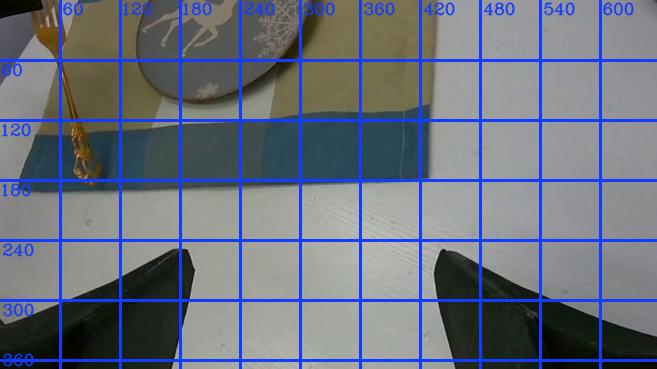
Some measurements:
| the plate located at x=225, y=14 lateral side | left |
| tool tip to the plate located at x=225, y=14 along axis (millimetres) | 384 |
